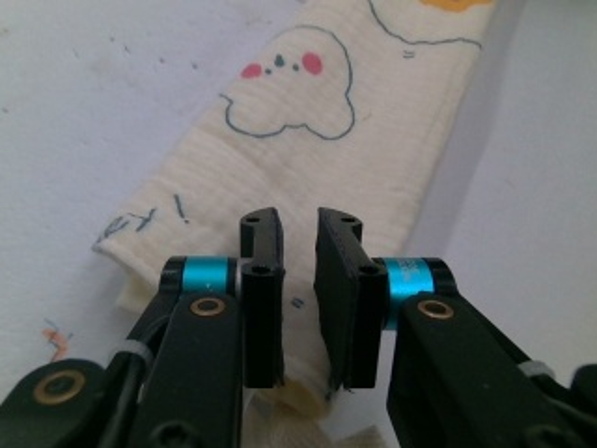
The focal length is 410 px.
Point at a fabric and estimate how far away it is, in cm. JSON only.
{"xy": [321, 133], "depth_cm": 15.6}
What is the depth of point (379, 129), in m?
0.161
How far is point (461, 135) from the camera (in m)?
0.166
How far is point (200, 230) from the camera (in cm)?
11.2
